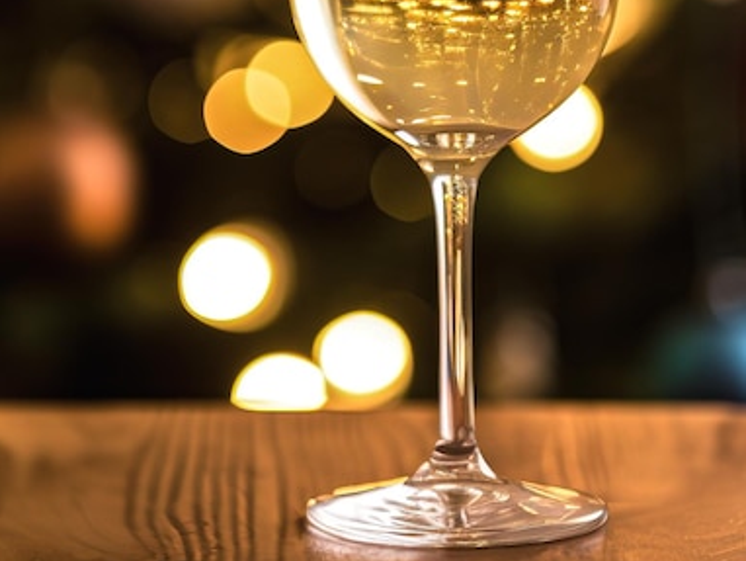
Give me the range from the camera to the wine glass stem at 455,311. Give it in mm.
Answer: 744 millimeters from the camera.
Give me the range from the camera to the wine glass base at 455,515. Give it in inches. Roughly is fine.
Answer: Around 29 inches.
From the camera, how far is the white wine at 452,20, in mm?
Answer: 734 millimeters.
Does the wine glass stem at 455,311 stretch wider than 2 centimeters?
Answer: No
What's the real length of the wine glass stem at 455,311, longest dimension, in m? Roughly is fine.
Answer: Approximately 0.07 meters.
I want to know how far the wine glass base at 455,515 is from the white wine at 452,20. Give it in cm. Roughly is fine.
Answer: Best guess: 11 centimeters.
